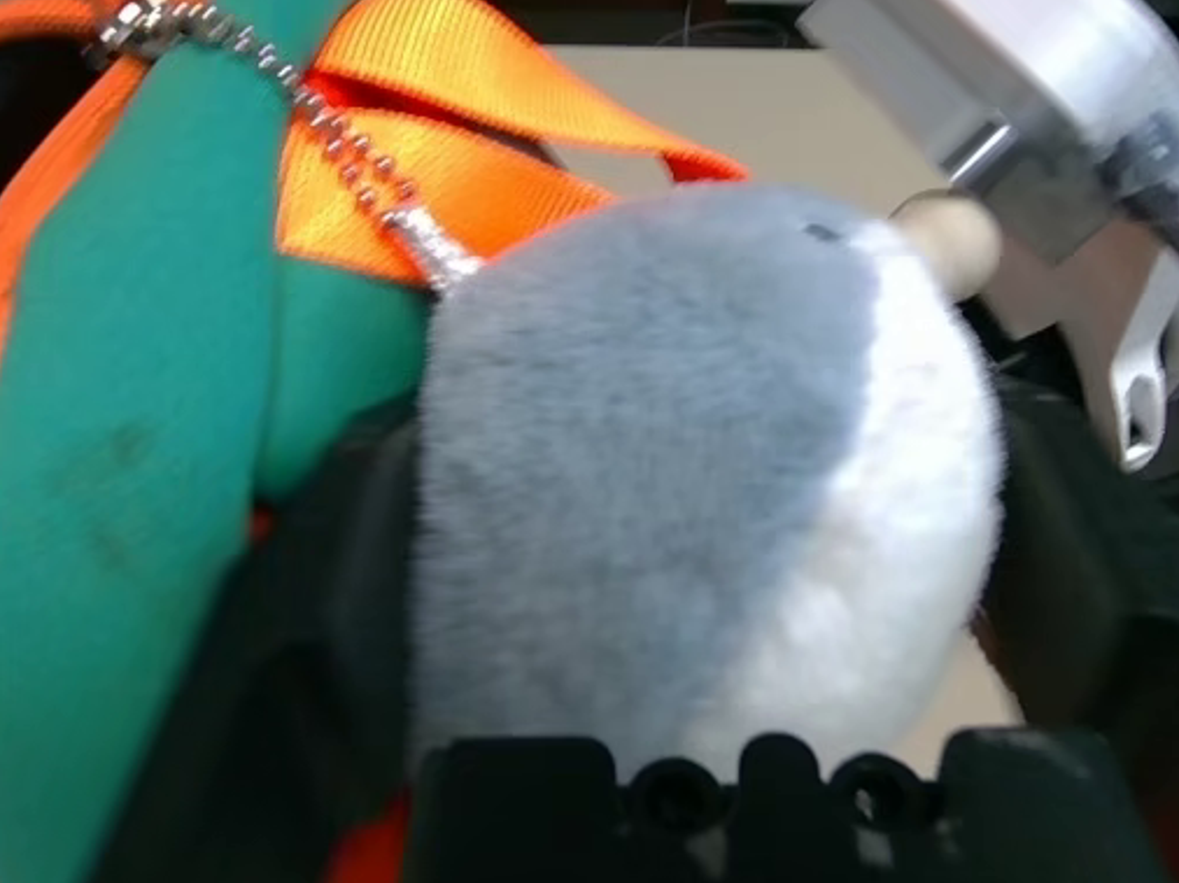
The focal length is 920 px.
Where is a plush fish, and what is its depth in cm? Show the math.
Pixel: (711, 460)
Edge pixels: (423, 467), (996, 496)
Apparent size = √((996 - 423)² + (496 - 467)²) = 574 px
True size ≈ 5.8 cm
Depth = focal length × true size / apparent size = 920 × 5.8 / 574 = 9.3 cm
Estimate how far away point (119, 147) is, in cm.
10.8
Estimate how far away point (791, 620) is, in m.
0.085
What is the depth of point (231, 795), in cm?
7.1
